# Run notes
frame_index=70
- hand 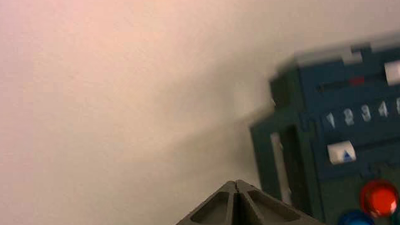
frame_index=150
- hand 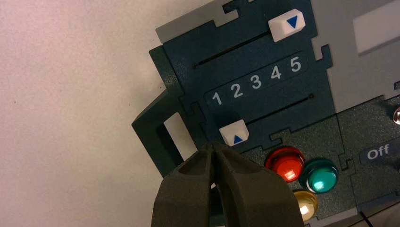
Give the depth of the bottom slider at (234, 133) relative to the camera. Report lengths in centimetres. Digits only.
14.5
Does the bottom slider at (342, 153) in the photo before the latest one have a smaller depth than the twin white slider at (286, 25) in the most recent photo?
no
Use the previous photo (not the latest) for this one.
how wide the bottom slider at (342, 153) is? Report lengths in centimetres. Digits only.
2.2
